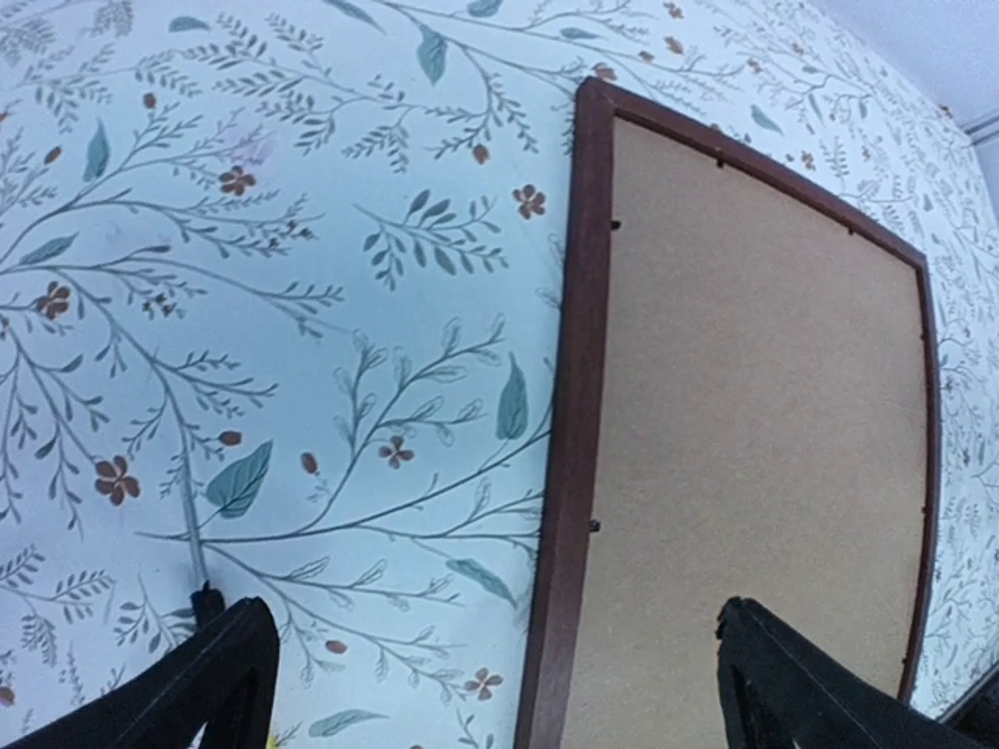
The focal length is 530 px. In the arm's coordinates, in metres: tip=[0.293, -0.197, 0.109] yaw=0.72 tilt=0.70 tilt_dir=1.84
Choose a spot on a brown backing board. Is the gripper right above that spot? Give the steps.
Brown backing board: at (601, 102)
Going straight down, the gripper lands at: (402, 549)
Offset right in the image ≈ 0.089 m
Offset up in the image ≈ 0.208 m
Image right, in the arm's axes = (cos(yaw), sin(yaw)) = (cos(0.72), sin(0.72)) = (0.752, 0.659)
Image up, in the arm's axes = (-sin(yaw), cos(yaw)) = (-0.659, 0.752)
Move = offset right × image right + offset up × image up = 0.089 × (0.752, 0.659) + 0.208 × (-0.659, 0.752) = (-0.070, 0.215) m
Goal = tip + move = (0.293, -0.197) + (-0.070, 0.215) = (0.223, 0.018) m
Distance to move = √((-0.070)² + 0.215²) = 0.226 m
Lined up (within 0.02 m)? 0.226 ≥ 0.02, so no
